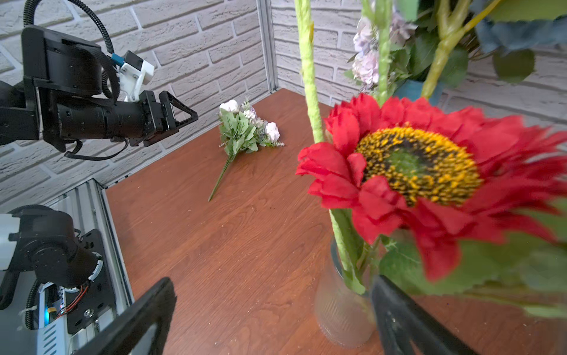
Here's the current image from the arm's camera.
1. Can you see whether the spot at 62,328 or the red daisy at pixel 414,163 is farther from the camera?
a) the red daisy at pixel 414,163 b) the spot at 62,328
b)
